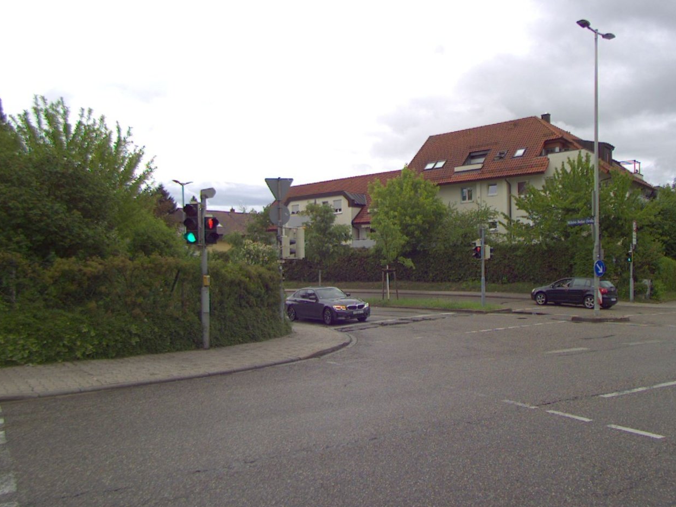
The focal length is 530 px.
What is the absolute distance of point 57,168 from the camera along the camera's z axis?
10317 mm

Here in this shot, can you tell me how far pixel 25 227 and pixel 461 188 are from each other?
4416cm

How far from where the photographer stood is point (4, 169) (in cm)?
1018

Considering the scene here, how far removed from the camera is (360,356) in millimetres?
10040

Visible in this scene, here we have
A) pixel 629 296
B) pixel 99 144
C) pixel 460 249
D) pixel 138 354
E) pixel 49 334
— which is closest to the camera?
pixel 49 334

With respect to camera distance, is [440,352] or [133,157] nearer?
[440,352]

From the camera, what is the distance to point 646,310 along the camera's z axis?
21.6 m

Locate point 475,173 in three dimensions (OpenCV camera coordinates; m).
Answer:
(11.48, -6.33, 44.30)

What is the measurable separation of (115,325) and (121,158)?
668 cm

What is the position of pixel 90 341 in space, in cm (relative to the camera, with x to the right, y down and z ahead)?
(-433, 149, 944)

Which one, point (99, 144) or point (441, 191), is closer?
point (99, 144)

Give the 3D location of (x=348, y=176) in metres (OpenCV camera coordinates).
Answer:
(1.23, -8.50, 61.31)

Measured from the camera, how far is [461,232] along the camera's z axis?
39.5 meters

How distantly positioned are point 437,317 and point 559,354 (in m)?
9.33

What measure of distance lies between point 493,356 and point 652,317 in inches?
459

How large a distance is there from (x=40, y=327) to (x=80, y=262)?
1.21 meters

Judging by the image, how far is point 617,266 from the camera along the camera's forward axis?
103 feet

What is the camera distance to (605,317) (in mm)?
18293

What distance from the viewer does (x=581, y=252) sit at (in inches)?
1245

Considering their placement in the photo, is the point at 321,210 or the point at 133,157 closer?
the point at 133,157

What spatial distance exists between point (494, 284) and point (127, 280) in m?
29.8

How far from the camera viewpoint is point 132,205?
1517 centimetres

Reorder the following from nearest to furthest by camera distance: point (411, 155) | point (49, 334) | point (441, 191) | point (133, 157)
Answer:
point (49, 334) → point (133, 157) → point (441, 191) → point (411, 155)
